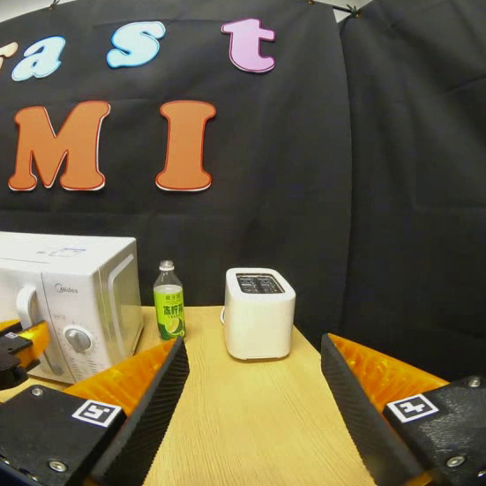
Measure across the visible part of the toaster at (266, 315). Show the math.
True size ≈ 12.9 cm
Edge pixels: (222, 311), (293, 318)
Apparent size = √((293 - 222)² + (318 - 311)²) = 71 px
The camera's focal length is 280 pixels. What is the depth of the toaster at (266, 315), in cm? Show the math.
Distance from the camera = focal length · true size / apparent size = 280 · 12.9 / 71 = 50.9 cm
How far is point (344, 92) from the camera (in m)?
0.909
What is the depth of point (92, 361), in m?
0.313
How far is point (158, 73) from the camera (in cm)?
76.9
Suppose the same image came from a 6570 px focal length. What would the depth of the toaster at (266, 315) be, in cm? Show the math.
Distance from the camera = focal length · true size / apparent size = 6570 · 12.9 / 71 = 1193.7 cm
